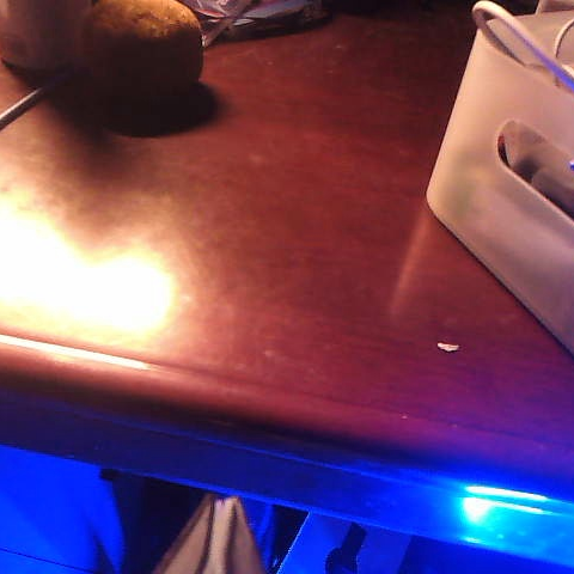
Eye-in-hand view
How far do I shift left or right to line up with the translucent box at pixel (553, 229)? 0.113m to the right
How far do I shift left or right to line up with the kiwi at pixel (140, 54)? 0.070m to the left
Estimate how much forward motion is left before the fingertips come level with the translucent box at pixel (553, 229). around 0.128m
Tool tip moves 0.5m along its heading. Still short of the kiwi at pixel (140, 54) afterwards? no
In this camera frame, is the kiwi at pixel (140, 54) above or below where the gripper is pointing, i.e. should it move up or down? up
